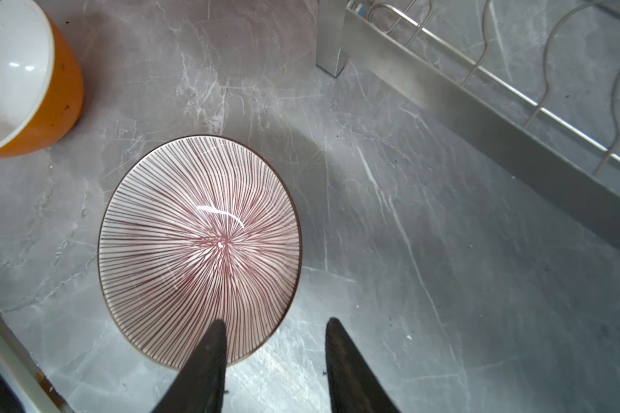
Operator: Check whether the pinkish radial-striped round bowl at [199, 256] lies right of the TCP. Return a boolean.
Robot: False
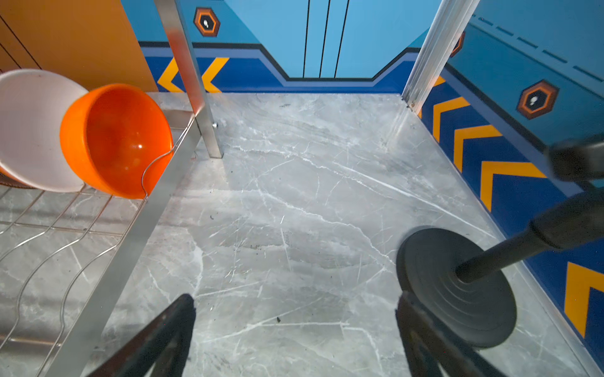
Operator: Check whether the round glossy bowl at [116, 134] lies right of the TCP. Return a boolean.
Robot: False
